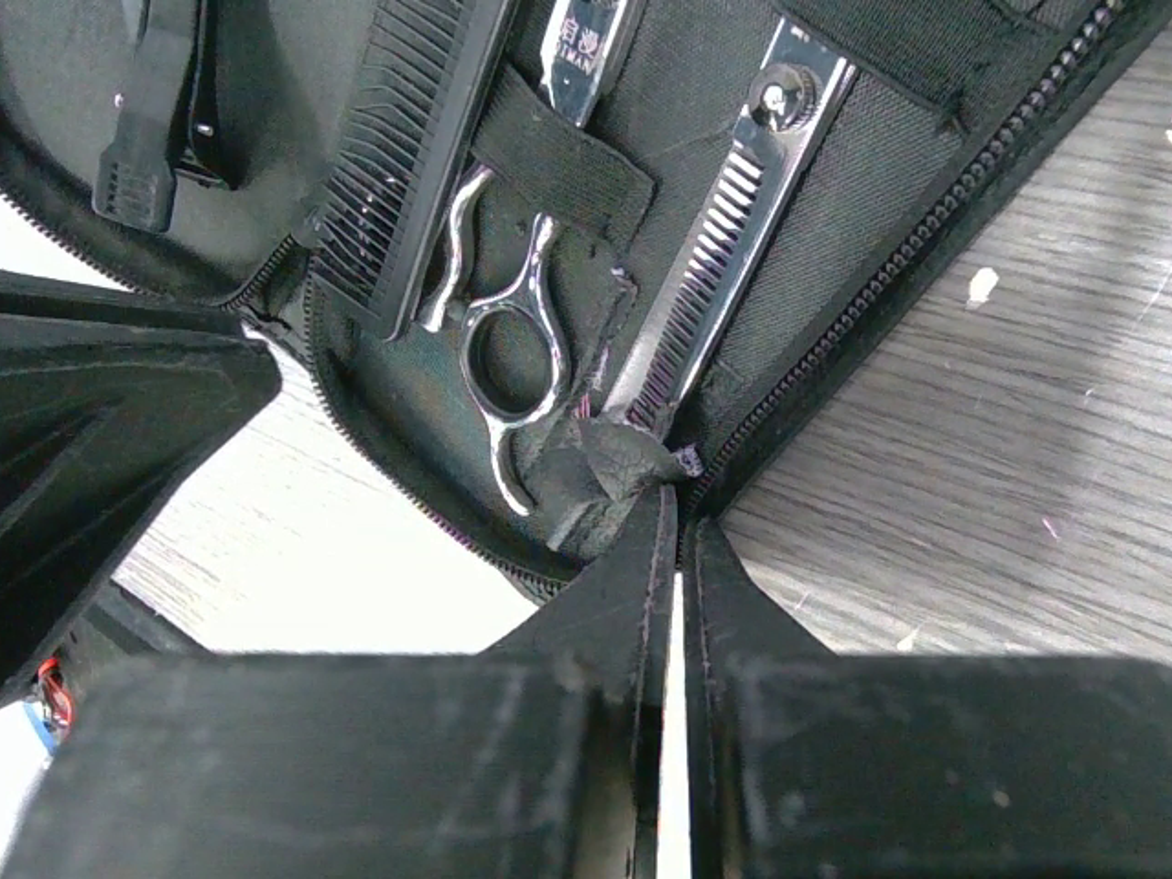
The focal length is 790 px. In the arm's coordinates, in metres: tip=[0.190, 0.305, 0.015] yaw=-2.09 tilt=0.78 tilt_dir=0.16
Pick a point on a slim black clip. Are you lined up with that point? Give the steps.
Slim black clip: pixel (162, 147)
Spot straight below the gripper: (682, 531)
Error right in the image ≈ -0.102 m
Error up in the image ≈ 0.070 m
Image right, in the arm's axes = (cos(yaw), sin(yaw)) = (cos(-2.09), sin(-2.09)) = (-0.496, -0.868)
Image up, in the arm's axes = (-sin(yaw), cos(yaw)) = (0.868, -0.496)
Move = error right × image right + error up × image up = -0.102 × (-0.496, -0.868) + 0.070 × (0.868, -0.496) = (0.111, 0.054) m
New position = tip + move = (0.190, 0.305) + (0.111, 0.054) = (0.301, 0.359) m
Distance to move = √(0.111² + 0.054²) = 0.123 m
Lined up (within 0.02 m)? 0.123 ≥ 0.02, so no
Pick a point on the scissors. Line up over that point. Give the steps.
Scissors: pixel (588, 63)
Spot straight below the gripper: (682, 531)
Error right in the image ≈ -0.013 m
Error up in the image ≈ 0.081 m
Image right, in the arm's axes = (cos(yaw), sin(yaw)) = (cos(-2.09), sin(-2.09)) = (-0.496, -0.868)
Image up, in the arm's axes = (-sin(yaw), cos(yaw)) = (0.868, -0.496)
Move = error right × image right + error up × image up = -0.013 × (-0.496, -0.868) + 0.081 × (0.868, -0.496) = (0.077, -0.029) m
New position = tip + move = (0.190, 0.305) + (0.077, -0.029) = (0.267, 0.276) m
Distance to move = √(0.077² + (-0.029)²) = 0.082 m
Lined up before moving (within 0.02 m)? 0.082 ≥ 0.02, so no
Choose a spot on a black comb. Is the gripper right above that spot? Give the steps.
Black comb: pixel (433, 50)
Spot straight below the gripper: (682, 531)
Error right in the image ≈ -0.042 m
Error up in the image ≈ 0.084 m
Image right, in the arm's axes = (cos(yaw), sin(yaw)) = (cos(-2.09), sin(-2.09)) = (-0.496, -0.868)
Image up, in the arm's axes = (-sin(yaw), cos(yaw)) = (0.868, -0.496)
Move = error right × image right + error up × image up = -0.042 × (-0.496, -0.868) + 0.084 × (0.868, -0.496) = (0.094, -0.005) m
New position = tip + move = (0.190, 0.305) + (0.094, -0.005) = (0.284, 0.300) m
Distance to move = √(0.094² + (-0.005)²) = 0.094 m
Lined up (within 0.02 m)? 0.094 ≥ 0.02, so no
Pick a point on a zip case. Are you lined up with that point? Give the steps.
Zip case: pixel (577, 218)
Spot straight below the gripper: (682, 531)
Error right in the image ≈ -0.018 m
Error up in the image ≈ 0.056 m
Image right, in the arm's axes = (cos(yaw), sin(yaw)) = (cos(-2.09), sin(-2.09)) = (-0.496, -0.868)
Image up, in the arm's axes = (-sin(yaw), cos(yaw)) = (0.868, -0.496)
Move = error right × image right + error up × image up = -0.018 × (-0.496, -0.868) + 0.056 × (0.868, -0.496) = (0.058, -0.012) m
New position = tip + move = (0.190, 0.305) + (0.058, -0.012) = (0.248, 0.293) m
Distance to move = √(0.058² + (-0.012)²) = 0.059 m
Lined up (within 0.02 m)? 0.059 ≥ 0.02, so no
